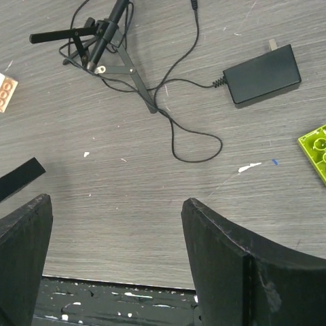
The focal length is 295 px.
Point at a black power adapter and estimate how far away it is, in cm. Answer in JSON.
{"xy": [263, 76], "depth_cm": 32.2}
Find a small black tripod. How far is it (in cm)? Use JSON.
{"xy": [100, 37], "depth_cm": 37.7}
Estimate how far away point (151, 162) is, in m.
0.406
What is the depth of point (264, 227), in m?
0.341
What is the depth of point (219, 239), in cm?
9.2
